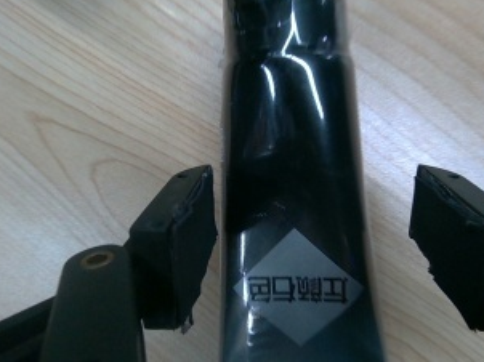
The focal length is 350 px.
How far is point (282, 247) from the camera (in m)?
0.090
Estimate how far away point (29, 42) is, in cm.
13.2
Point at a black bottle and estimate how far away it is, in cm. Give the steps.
Position in the image: (298, 313)
Edge pixels: (225, 169), (359, 169)
Span in the image = 359 − 225 = 134 px
Real span ≈ 3.4 cm
Distance from the camera = focal length × real span ÷ span in the image = 350 × 3.4 ÷ 134 = 8.9 cm
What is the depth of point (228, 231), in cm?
8.0
